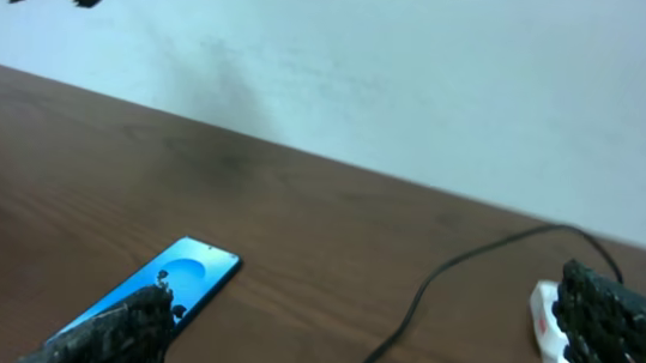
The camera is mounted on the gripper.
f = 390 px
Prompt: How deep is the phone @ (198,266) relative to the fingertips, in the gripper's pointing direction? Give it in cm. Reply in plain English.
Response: In the pointing direction, the distance still to close between the jaws and the phone @ (198,266) is 22.6 cm.

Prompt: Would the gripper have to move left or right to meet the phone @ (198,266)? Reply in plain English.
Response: The side of the gripper that the phone @ (198,266) is on is the left.

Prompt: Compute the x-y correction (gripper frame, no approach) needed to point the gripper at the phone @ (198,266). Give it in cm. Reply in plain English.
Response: The in-plane displacement from the gripper axis to the phone @ (198,266) amounts to 14.7 cm to the left and 16.7 cm down.

